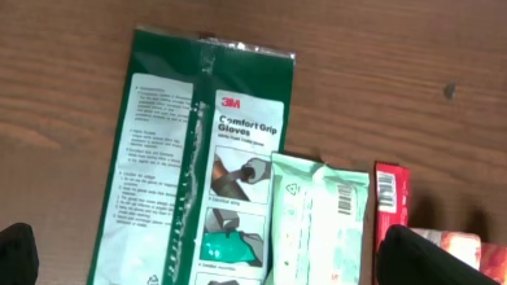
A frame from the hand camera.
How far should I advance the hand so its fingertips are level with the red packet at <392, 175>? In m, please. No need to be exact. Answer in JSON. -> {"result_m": 0.22}
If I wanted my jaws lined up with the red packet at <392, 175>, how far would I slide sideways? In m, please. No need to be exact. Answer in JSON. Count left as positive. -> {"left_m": -0.16}
